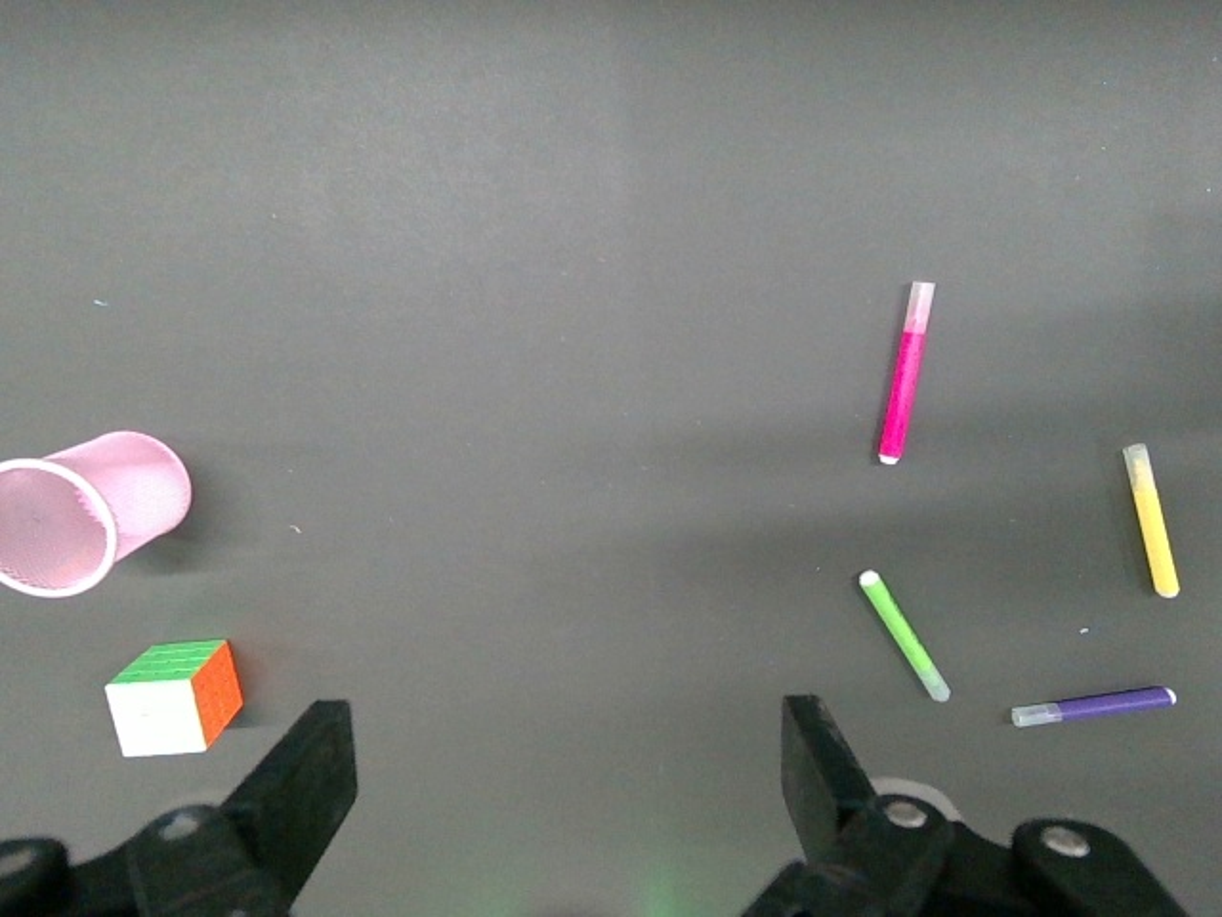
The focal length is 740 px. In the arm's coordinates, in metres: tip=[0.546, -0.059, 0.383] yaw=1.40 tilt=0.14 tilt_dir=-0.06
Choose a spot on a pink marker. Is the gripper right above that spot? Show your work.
Pink marker: at (905, 377)
Spot straight below the gripper: (593, 429)
Gap right in the image ~ 0.224 m
Gap up in the image ~ 0.036 m
Image right, in the arm's axes = (cos(yaw), sin(yaw)) = (cos(1.40), sin(1.40)) = (0.170, 0.985)
Image up, in the arm's axes = (-sin(yaw), cos(yaw)) = (-0.985, 0.170)
Move = gap right * image right + gap up * image up = 0.224 * (0.170, 0.985) + 0.036 * (-0.985, 0.170) = (0.003, 0.227) m
New position = tip + move = (0.546, -0.059) + (0.003, 0.227) = (0.549, 0.168) m
Distance to move = sqrt(0.003**2 + 0.227**2) = 0.227 m
Lined up (within 0.02 m)? 0.227 >= 0.02, so no
